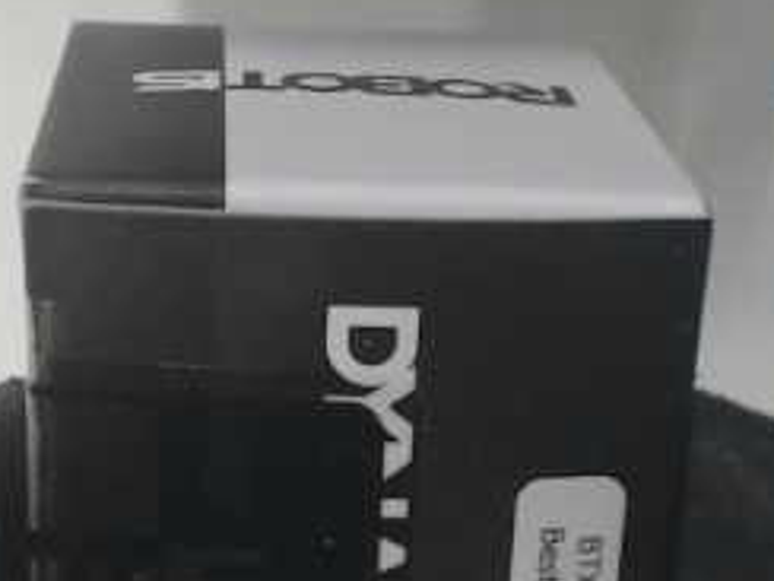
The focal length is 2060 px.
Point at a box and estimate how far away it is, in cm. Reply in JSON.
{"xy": [369, 287], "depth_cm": 13.6}
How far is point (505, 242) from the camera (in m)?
0.135
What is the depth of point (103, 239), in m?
0.136
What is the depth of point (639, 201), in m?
0.135
